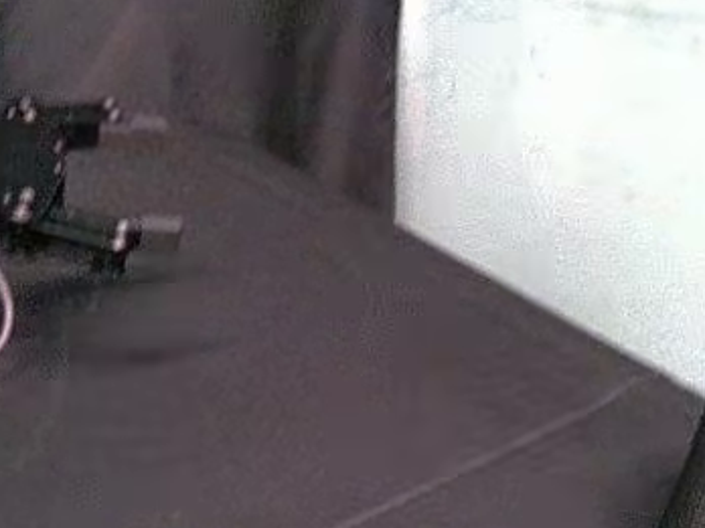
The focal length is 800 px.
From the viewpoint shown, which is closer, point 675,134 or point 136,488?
point 136,488

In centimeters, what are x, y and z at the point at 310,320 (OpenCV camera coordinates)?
(-2.6, 3.6, 49.4)

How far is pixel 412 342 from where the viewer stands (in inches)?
18.90

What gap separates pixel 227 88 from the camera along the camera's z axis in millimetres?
881

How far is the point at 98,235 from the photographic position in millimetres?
348

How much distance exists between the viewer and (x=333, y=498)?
347mm

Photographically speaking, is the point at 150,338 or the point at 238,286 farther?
the point at 238,286

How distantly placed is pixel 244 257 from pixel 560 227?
0.43m

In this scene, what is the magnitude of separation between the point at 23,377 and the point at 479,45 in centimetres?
68.6

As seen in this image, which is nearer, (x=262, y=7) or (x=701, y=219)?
(x=701, y=219)

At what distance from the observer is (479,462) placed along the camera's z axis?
380 mm

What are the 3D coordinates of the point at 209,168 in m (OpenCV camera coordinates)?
(-0.131, -0.086, 0.734)

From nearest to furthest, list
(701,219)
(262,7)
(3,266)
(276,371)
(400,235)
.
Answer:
(276,371) → (3,266) → (400,235) → (701,219) → (262,7)

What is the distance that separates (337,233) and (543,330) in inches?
7.35

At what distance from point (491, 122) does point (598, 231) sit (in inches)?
7.45

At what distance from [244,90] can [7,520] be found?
647 millimetres

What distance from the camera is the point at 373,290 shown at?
1.777 ft

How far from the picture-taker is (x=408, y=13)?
1.03m

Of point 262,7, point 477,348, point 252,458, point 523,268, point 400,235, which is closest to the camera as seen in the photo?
point 252,458

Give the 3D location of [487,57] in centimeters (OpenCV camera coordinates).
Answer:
(15.2, -23.3, 92.7)

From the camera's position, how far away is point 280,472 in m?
0.36

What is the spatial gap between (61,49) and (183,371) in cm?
49.7

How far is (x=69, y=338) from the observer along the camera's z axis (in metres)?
0.44
